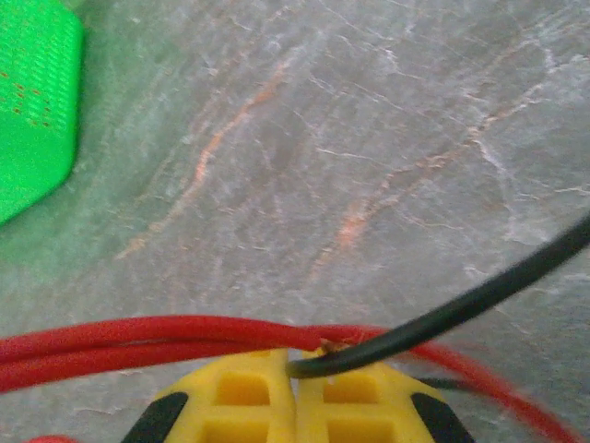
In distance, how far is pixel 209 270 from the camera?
8.03 inches

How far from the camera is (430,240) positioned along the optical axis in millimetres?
139

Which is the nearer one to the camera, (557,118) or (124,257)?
(557,118)

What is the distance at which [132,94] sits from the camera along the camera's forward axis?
29.4 cm

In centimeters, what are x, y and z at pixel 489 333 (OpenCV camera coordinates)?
(6.5, 3.9, 12.2)

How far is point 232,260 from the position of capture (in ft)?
0.642

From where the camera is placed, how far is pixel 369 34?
0.569ft

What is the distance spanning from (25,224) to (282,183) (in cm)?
33.2

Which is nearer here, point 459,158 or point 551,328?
point 551,328

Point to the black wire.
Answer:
[479,297]

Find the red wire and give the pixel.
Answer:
(138, 329)

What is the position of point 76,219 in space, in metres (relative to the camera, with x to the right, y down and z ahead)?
(-0.191, 0.001, 0.308)

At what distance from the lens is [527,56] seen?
0.131 meters

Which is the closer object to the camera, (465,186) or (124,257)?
(465,186)

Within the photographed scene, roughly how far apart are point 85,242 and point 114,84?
140 millimetres

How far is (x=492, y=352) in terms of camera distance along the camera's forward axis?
12.0cm

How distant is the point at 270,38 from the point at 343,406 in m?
0.207

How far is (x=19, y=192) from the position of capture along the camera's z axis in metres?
0.314

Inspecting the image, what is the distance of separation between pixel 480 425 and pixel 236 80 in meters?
0.211
